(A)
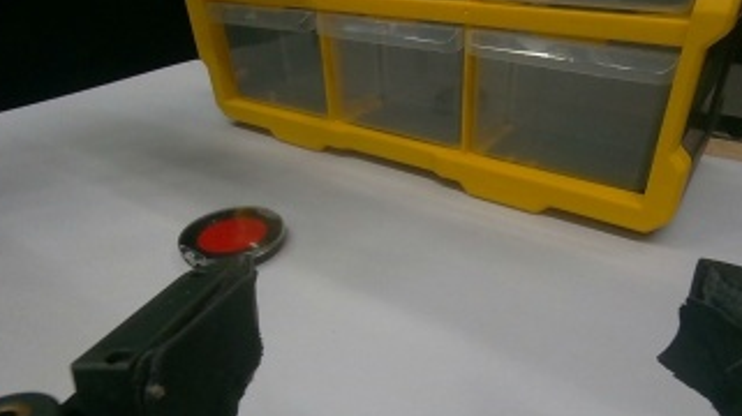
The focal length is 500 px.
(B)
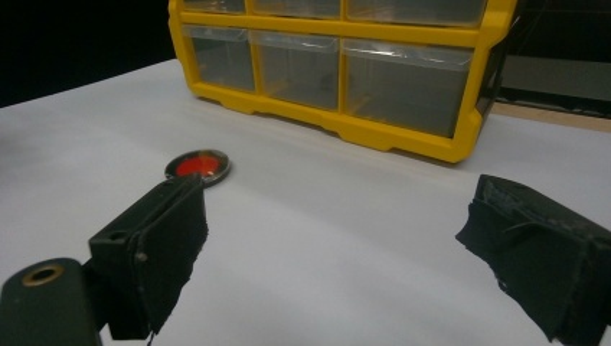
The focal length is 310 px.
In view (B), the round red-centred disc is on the left.
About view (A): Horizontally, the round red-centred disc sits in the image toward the left.
